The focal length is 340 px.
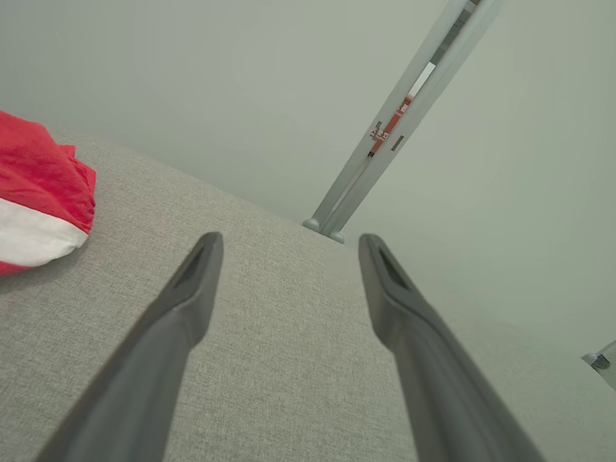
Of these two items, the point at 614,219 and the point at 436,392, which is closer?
the point at 436,392

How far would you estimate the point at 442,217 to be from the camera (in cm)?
79.0

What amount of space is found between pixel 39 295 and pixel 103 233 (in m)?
0.08

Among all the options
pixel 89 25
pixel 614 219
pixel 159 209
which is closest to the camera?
pixel 159 209

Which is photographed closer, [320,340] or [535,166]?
[320,340]

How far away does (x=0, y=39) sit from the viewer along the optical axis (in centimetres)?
55.8

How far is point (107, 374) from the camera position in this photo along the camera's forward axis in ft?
0.19

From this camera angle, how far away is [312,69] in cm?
62.5

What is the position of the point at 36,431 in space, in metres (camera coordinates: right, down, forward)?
(-0.135, 0.101, 0.155)

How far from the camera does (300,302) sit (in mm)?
327

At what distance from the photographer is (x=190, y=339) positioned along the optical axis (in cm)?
7.8

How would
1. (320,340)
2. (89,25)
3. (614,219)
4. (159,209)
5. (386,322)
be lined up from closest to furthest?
(386,322)
(320,340)
(159,209)
(89,25)
(614,219)

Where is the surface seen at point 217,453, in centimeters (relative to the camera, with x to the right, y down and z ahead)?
(-5.2, 12.9, 19.2)

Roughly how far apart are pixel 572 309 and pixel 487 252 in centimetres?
34.1

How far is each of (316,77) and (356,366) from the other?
0.53m

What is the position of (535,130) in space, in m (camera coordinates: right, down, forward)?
(0.450, -0.199, 0.693)

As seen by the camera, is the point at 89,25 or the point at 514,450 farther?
the point at 89,25

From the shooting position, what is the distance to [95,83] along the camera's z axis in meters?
0.61

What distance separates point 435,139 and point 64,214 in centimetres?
66.1

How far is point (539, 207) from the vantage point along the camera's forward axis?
78.3 cm

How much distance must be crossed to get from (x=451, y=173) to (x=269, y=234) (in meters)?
0.50

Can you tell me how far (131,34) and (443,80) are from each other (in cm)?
57.8

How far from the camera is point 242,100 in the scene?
2.118 ft
